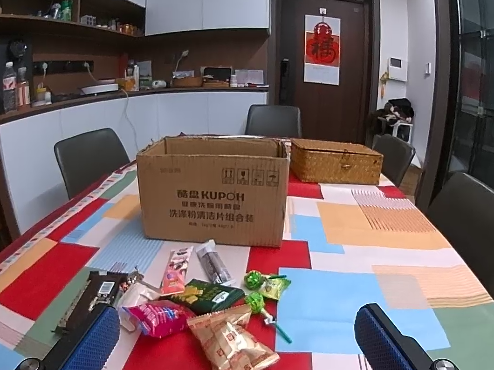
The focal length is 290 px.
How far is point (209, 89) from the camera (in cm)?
211.1
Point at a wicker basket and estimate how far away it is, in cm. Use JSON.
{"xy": [314, 160], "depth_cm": 74.6}
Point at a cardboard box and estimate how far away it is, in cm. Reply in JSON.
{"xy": [231, 182], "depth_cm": 41.7}
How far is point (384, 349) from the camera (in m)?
0.080
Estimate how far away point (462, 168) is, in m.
1.463
